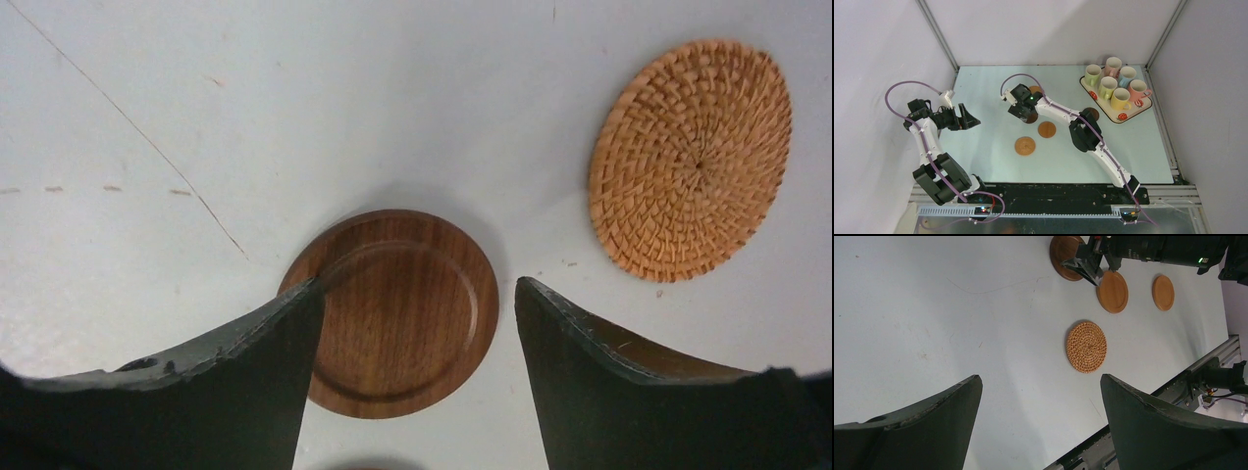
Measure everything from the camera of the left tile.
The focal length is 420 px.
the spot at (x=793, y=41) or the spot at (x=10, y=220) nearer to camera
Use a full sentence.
Of the spot at (x=10, y=220) and the spot at (x=793, y=41), the one nearer the lens is the spot at (x=10, y=220).
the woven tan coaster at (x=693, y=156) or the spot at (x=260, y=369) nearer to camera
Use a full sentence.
Of the spot at (x=260, y=369) and the woven tan coaster at (x=693, y=156), the one nearer the lens is the spot at (x=260, y=369).
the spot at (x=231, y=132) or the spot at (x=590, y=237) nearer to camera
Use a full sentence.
Of the spot at (x=590, y=237) and the spot at (x=231, y=132), the one nearer the lens is the spot at (x=231, y=132).
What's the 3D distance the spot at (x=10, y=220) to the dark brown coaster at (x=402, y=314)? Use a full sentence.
A straight line from the spot at (x=10, y=220) to the dark brown coaster at (x=402, y=314) would be 128 millimeters long.
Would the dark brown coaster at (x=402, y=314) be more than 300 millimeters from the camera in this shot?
No
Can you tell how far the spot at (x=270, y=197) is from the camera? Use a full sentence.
Looking through the camera, the spot at (x=270, y=197) is about 145 millimeters away.
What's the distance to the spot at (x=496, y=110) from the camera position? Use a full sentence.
In camera coordinates, the spot at (x=496, y=110) has a depth of 157 millimeters.
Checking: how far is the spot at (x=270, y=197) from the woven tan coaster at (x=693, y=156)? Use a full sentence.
Measured in 3D, the distance from the spot at (x=270, y=197) to the woven tan coaster at (x=693, y=156) is 178 millimeters.
